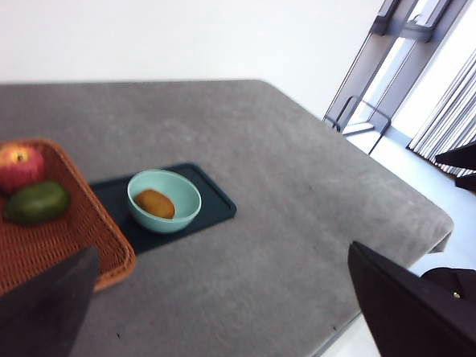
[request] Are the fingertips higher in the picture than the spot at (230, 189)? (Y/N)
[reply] N.
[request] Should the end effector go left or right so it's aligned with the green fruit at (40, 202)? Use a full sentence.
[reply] For alignment with the green fruit at (40, 202), the direction of travel is left.
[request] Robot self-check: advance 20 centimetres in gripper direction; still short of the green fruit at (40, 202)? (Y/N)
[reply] Y
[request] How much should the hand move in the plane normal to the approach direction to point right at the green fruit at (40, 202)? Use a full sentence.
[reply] The in-plane displacement from the gripper axis to the green fruit at (40, 202) amounts to 24.9 centimetres to the left and 14.8 centimetres down.
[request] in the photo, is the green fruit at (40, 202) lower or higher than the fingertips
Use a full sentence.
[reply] In the photo, the green fruit at (40, 202) appears higher than the fingertips.
